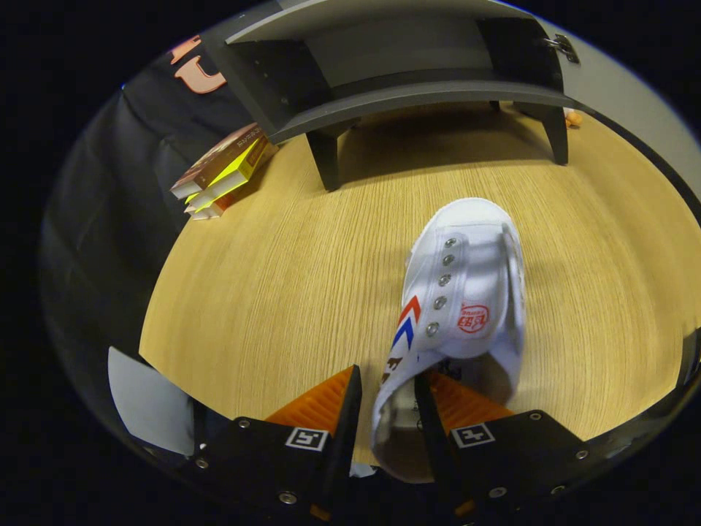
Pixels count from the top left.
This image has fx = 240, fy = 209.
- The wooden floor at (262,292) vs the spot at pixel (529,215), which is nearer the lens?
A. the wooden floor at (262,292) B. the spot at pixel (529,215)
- B
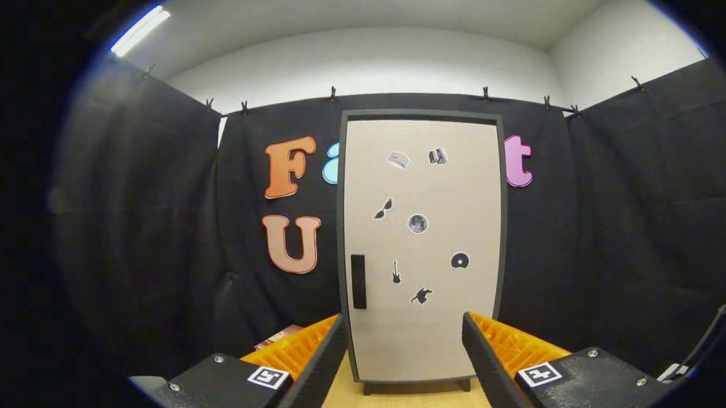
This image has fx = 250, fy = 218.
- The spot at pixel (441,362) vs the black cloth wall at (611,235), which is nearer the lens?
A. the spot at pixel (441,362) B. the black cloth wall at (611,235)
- A
